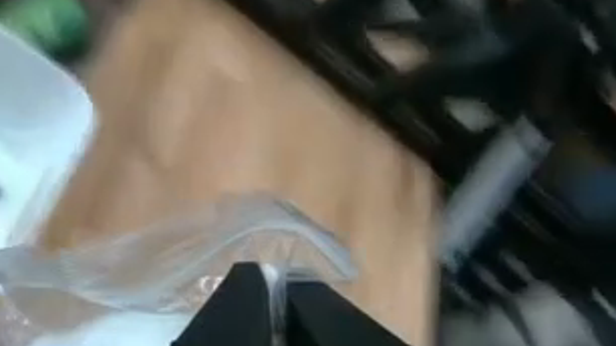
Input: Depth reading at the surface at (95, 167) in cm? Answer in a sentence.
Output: The distance from the camera to the surface at (95, 167) is 40.6 centimeters.
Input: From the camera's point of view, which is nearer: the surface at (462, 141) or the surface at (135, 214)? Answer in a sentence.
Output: Of the surface at (462, 141) and the surface at (135, 214), the lower depth value goes to the surface at (135, 214).
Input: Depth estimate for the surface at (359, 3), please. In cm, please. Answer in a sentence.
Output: Looking through the camera, the surface at (359, 3) is about 31.3 centimeters away.
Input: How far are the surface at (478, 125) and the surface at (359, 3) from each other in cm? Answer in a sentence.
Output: The segment joining the surface at (478, 125) and the surface at (359, 3) has a length of 38.0 centimeters.
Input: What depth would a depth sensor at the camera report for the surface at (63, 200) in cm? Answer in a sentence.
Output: The surface at (63, 200) has a depth from the camera of 38.0 centimeters.
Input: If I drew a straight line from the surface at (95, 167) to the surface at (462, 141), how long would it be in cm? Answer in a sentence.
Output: The estimated distance from the surface at (462, 141) to the surface at (95, 167) is 39.2 centimeters.
